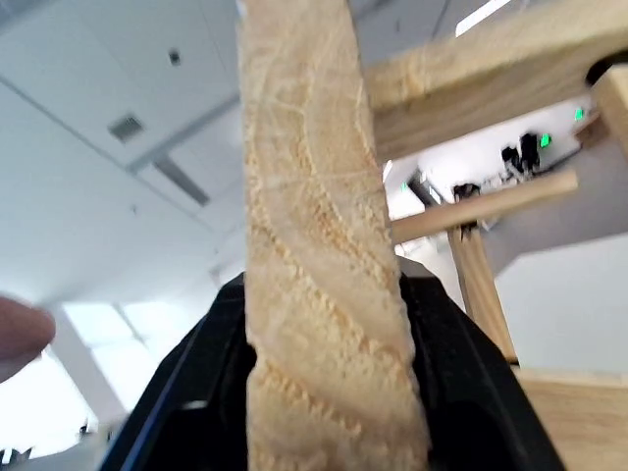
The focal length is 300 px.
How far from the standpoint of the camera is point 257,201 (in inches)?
2.58

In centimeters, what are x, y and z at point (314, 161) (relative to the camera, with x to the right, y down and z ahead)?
(-0.1, -2.0, 6.8)

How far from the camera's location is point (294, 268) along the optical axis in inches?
2.37

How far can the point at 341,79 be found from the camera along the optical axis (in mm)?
73

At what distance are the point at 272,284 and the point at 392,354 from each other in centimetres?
2.7

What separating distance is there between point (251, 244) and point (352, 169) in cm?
2.8

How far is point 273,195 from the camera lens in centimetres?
6.6

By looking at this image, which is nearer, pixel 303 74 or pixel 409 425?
pixel 409 425

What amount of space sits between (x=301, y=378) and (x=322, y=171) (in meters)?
0.04

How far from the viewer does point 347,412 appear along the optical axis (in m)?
0.05

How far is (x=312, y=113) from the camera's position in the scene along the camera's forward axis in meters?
0.07

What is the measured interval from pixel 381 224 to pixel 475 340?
0.03 m

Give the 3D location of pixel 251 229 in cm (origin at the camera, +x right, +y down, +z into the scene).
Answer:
(-1.5, -0.5, 6.5)

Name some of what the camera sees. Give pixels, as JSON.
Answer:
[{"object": "leg", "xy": [480, 285]}]

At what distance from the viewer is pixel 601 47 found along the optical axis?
0.09 meters

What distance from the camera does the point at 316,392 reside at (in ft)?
0.18
